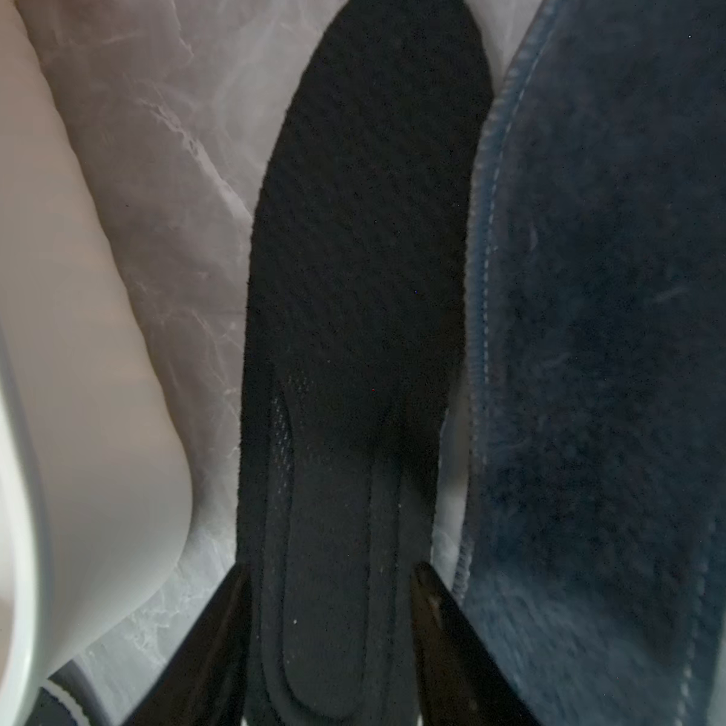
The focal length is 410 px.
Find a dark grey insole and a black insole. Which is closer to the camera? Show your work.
Dark grey insole: pixel (674, 316), depth ≈ 9.6 cm
Black insole: pixel (365, 252), depth ≈ 12.9 cm
Depths: 9.6 < 12.9
Closer to the camera: dark grey insole
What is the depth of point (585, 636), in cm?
10.3
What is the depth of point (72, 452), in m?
0.109
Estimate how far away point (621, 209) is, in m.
0.099
